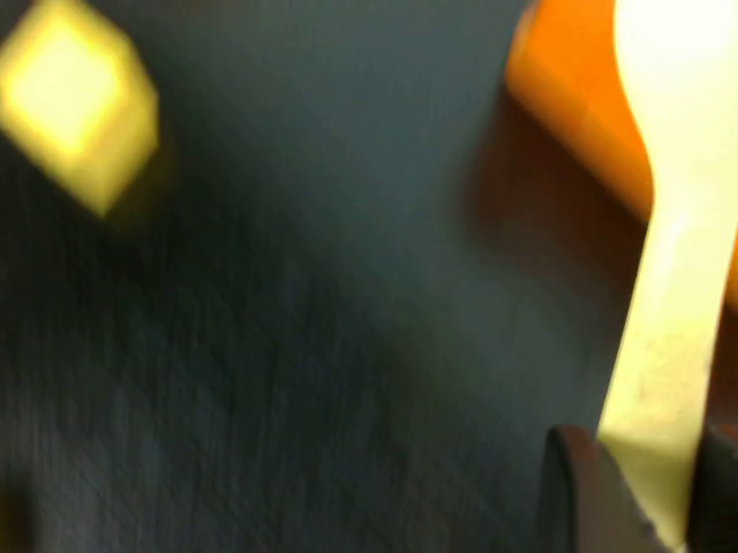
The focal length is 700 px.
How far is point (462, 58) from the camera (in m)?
0.298
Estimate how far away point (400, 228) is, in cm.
28.3
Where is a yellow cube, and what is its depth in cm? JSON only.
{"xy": [75, 97], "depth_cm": 24.4}
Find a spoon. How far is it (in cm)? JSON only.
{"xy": [669, 300], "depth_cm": 10.3}
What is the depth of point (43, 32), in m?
0.247
